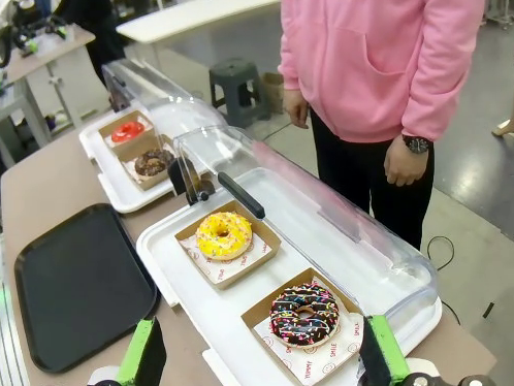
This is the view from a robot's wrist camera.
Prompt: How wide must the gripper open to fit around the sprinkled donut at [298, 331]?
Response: My estimate is 9.4 cm.

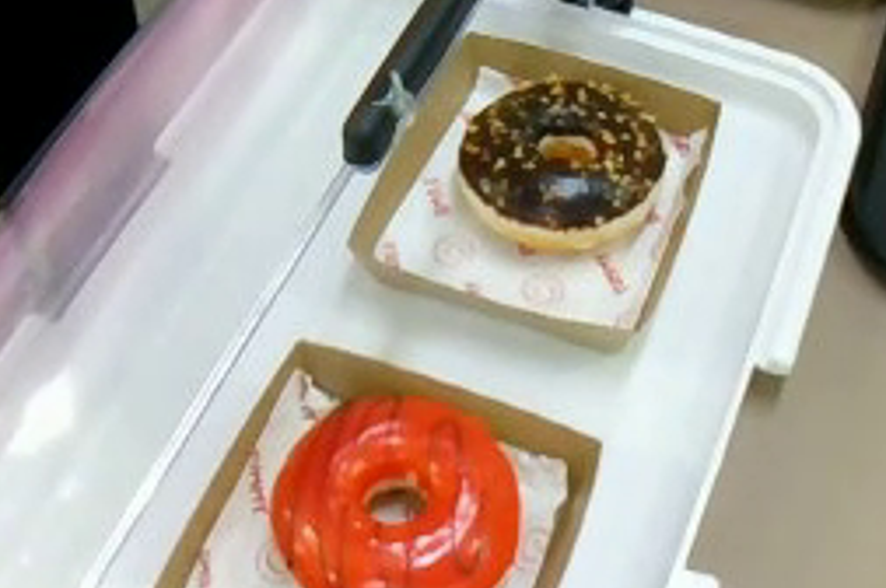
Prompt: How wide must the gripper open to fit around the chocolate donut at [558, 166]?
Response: My estimate is 9.3 cm.

